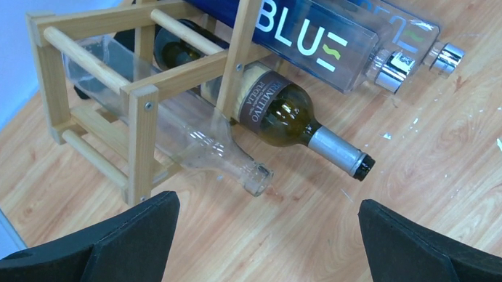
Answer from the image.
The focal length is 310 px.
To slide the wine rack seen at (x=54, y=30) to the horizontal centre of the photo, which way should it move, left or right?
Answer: Right
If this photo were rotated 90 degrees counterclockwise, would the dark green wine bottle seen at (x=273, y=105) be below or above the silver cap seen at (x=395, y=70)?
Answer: Below
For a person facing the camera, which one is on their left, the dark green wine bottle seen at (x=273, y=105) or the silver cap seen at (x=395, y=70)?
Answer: The silver cap
